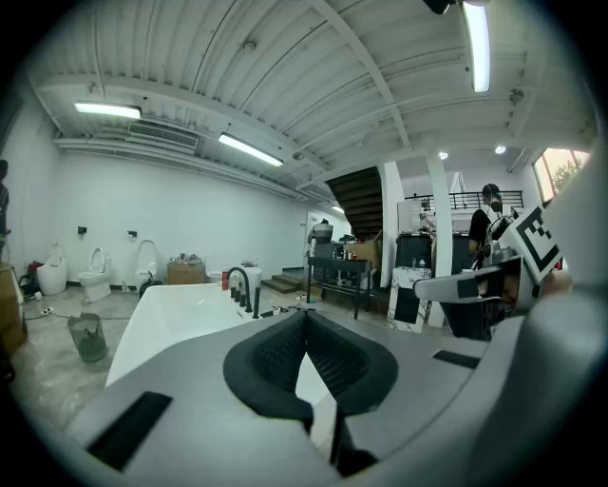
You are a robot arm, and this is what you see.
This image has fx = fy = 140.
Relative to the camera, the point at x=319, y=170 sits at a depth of 4.77 meters.
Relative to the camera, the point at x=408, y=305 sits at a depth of 2.06 meters.
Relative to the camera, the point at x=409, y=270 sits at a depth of 2.16 meters.
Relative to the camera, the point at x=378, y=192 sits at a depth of 4.51 meters.
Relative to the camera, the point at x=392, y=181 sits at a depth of 4.00 meters.
